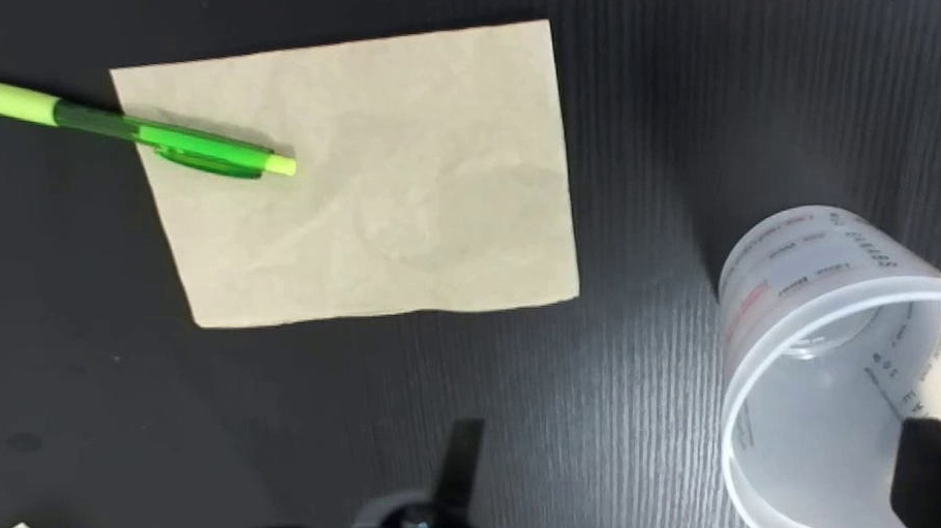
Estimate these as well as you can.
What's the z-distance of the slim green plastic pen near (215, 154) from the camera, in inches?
The depth is 11.2 in.
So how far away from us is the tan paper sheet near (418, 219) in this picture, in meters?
It's roughly 0.297 m from the lens.
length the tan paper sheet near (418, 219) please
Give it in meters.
0.164 m.
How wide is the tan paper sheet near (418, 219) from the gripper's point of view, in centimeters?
10.5 cm wide.
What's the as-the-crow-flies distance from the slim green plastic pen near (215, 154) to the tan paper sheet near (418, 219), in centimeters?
About 7.8 cm, straight-line.
